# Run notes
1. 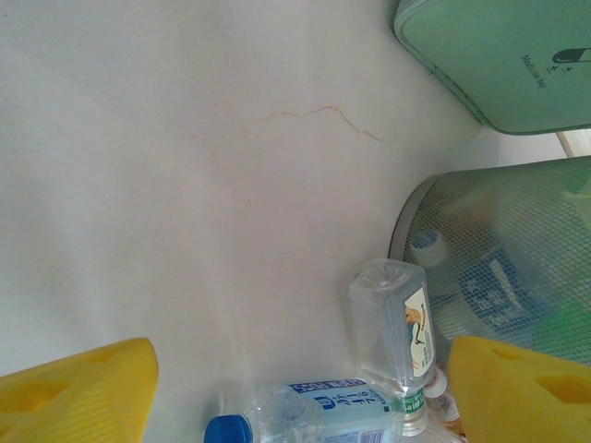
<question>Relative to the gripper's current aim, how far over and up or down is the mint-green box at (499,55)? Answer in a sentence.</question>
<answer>That's 18.1cm right and 6.6cm up.</answer>
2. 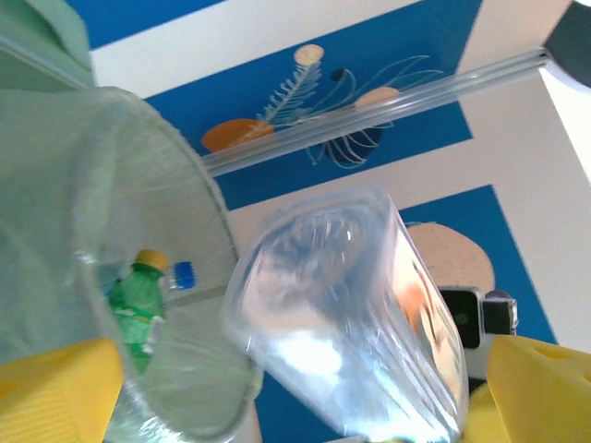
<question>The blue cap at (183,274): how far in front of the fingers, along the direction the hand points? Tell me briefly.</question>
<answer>26.1cm ahead.</answer>
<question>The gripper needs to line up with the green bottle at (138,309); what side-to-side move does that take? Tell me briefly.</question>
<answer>Around 13.9cm left.</answer>
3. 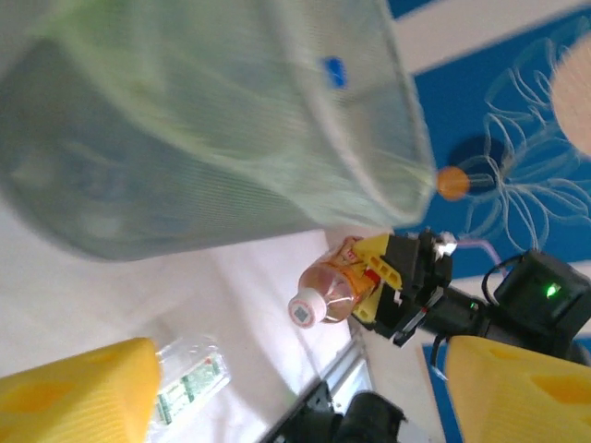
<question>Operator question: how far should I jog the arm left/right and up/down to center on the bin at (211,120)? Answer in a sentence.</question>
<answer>The move is 3.9cm left and 4.3cm up.</answer>
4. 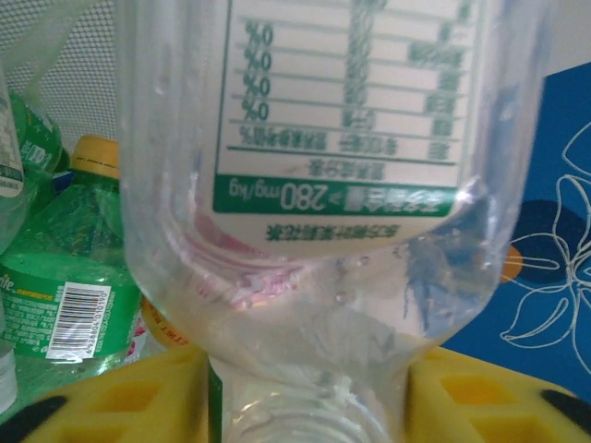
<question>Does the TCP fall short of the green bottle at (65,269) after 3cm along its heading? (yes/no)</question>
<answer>yes</answer>
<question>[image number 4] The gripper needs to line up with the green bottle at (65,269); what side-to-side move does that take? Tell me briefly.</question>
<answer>9.6cm left.</answer>
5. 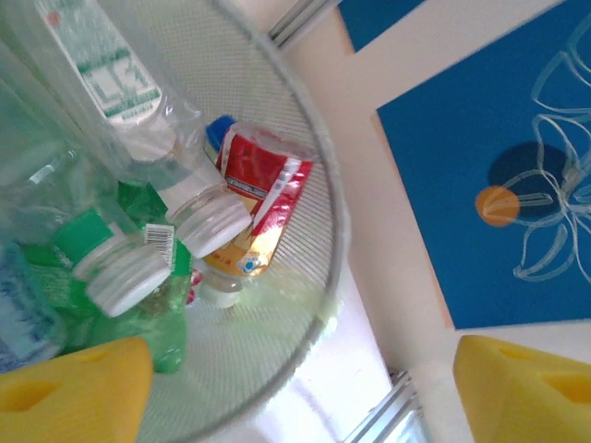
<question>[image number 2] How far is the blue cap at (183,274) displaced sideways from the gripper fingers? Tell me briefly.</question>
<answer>12.6cm left to line up with the blue cap at (183,274).</answer>
